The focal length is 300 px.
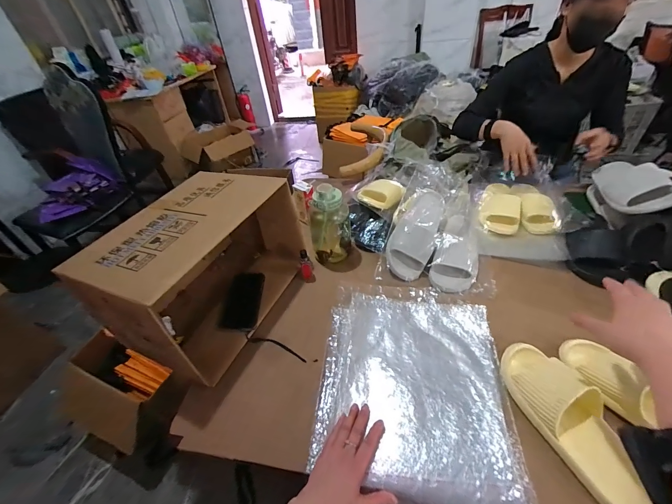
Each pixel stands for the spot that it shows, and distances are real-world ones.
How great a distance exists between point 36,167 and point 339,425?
1.984m

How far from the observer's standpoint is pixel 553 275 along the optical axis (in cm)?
72.6

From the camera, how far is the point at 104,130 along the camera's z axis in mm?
1517

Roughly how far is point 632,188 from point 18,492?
225.8 centimetres

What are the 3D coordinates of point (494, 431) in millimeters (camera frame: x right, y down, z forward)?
(263, 298, 502)

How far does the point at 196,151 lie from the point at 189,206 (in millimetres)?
1997

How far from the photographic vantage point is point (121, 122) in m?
2.110

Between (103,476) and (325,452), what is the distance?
3.730 feet

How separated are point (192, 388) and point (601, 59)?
152.5cm

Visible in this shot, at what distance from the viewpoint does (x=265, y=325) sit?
0.700 metres

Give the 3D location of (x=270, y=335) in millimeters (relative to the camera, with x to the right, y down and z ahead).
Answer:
(-149, 189, 684)

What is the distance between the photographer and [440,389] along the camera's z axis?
0.565 metres

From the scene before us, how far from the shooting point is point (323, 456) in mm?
491

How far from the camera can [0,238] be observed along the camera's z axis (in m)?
1.282

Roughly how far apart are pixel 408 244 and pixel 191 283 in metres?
0.582

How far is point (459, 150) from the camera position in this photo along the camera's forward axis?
1.274m

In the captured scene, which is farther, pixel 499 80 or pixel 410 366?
pixel 499 80

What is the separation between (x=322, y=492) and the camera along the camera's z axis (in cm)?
44.7

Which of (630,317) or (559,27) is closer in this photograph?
(630,317)

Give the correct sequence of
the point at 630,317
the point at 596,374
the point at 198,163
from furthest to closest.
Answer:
the point at 198,163 > the point at 596,374 > the point at 630,317

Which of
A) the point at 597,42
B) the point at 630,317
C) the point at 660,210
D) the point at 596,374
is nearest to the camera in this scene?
the point at 630,317

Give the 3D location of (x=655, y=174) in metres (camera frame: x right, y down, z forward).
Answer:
(0.799, -0.193, 0.756)

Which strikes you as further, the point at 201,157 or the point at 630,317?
the point at 201,157
